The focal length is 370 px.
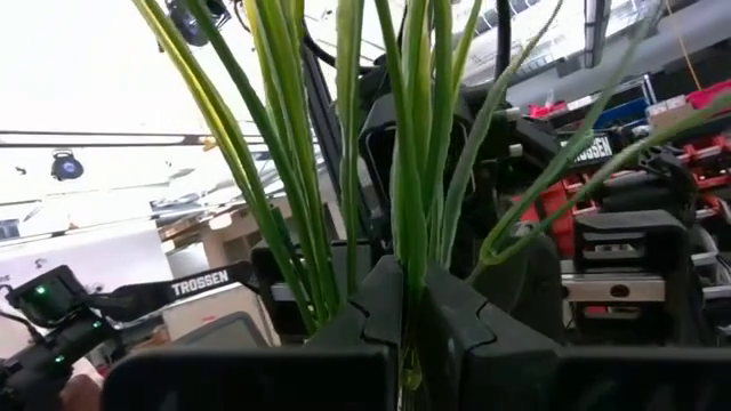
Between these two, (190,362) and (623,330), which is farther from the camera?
(623,330)

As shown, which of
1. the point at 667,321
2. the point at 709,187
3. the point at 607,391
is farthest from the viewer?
the point at 709,187

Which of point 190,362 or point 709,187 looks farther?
point 709,187

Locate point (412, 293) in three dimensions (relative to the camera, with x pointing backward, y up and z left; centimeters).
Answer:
(-8.8, -2.1, -1.1)

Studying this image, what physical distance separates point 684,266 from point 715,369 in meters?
0.136

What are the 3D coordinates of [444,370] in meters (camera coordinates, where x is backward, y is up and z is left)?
(-0.068, -0.030, -0.014)

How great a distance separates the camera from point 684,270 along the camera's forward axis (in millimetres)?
137

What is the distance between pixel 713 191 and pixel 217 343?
218.2 centimetres

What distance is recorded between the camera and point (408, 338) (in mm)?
91

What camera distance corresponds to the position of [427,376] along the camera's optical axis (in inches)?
3.16

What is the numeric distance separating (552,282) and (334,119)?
0.481 meters

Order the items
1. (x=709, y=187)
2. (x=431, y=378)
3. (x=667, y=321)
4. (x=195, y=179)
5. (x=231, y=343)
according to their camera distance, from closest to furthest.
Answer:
1. (x=431, y=378)
2. (x=667, y=321)
3. (x=231, y=343)
4. (x=709, y=187)
5. (x=195, y=179)

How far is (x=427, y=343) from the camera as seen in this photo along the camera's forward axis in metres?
0.080

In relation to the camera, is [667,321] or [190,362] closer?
[190,362]

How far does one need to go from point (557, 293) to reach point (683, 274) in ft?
0.149

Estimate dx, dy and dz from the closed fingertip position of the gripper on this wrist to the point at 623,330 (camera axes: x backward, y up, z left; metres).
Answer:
(-0.047, -0.034, -0.099)

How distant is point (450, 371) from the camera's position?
2.54 inches

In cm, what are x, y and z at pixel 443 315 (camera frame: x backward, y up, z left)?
(-6.8, -2.0, -1.4)

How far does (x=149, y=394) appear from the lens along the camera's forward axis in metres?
0.035

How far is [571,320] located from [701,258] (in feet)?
6.628

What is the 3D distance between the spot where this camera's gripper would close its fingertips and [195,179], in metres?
5.571

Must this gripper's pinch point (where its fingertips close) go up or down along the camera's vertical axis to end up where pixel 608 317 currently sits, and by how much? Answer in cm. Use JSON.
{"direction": "down", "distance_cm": 3.0}

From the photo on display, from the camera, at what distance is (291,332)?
206 millimetres

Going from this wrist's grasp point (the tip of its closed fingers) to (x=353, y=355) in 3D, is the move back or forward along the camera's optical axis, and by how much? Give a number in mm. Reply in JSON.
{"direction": "back", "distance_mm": 74}

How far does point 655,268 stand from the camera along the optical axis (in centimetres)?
14.4

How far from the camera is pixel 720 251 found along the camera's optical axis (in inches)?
64.26

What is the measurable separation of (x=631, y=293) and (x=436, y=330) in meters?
0.118
